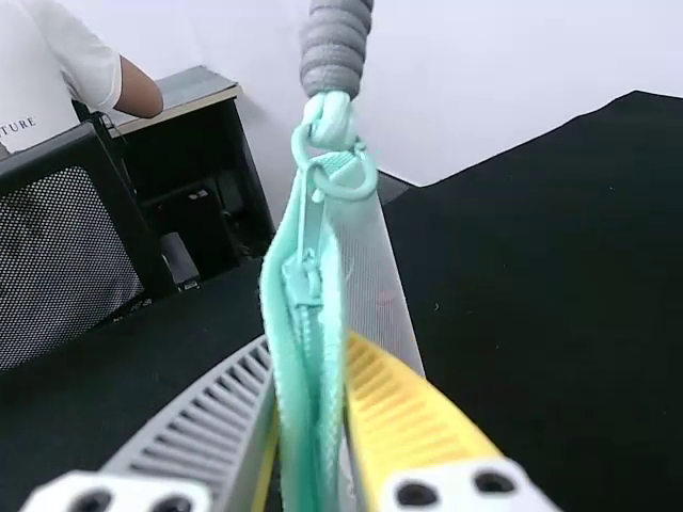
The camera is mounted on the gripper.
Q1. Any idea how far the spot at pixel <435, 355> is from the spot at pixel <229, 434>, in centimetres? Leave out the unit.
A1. 31.4

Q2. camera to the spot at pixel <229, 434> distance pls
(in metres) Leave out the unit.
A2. 0.095

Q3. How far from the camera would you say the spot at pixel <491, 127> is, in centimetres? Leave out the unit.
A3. 106.5

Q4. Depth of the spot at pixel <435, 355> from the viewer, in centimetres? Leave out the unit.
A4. 38.7

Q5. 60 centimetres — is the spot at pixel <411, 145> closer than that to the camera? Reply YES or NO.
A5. NO

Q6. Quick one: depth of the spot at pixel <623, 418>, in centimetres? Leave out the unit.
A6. 30.9

